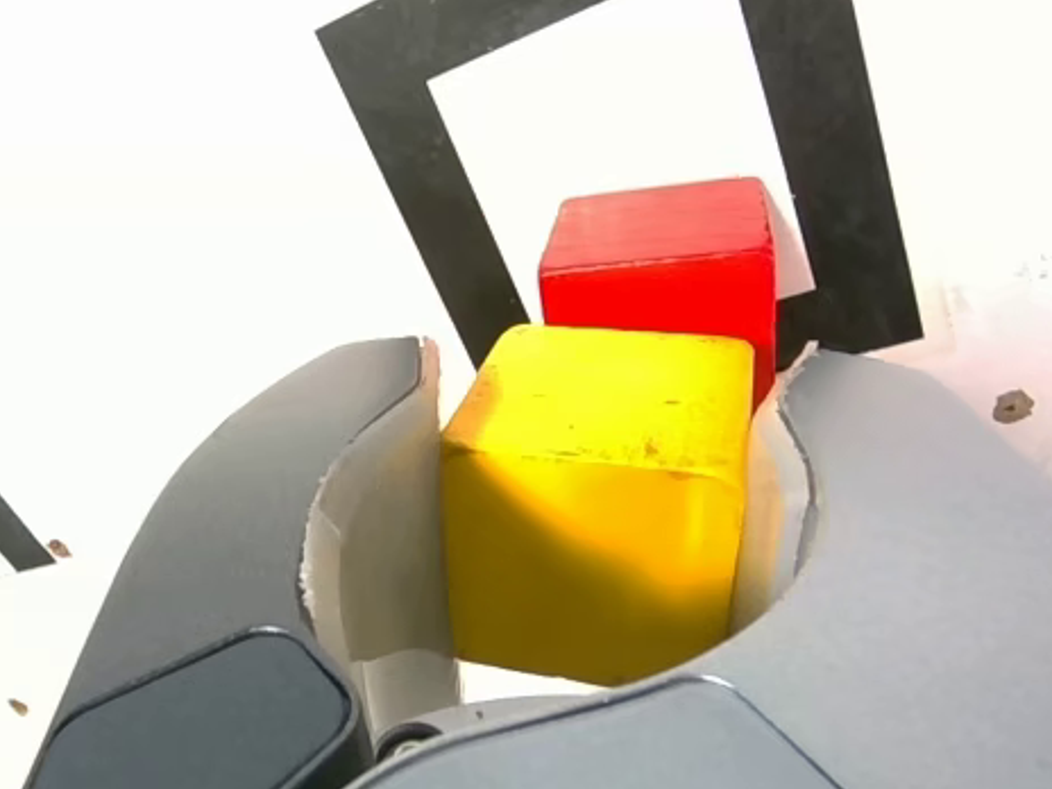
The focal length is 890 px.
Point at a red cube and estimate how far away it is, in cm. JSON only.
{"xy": [679, 259], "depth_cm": 14.7}
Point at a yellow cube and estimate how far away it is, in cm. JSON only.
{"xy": [592, 477], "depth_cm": 10.5}
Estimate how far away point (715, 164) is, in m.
0.177
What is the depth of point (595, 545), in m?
0.109
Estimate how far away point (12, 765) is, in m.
0.382
